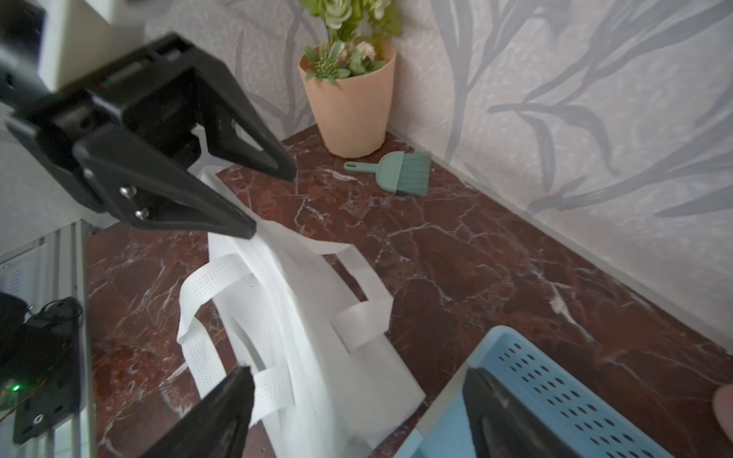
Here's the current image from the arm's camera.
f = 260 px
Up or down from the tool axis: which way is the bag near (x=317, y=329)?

Down.

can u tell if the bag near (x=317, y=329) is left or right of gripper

Left.

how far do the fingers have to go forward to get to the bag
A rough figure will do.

6 centimeters.

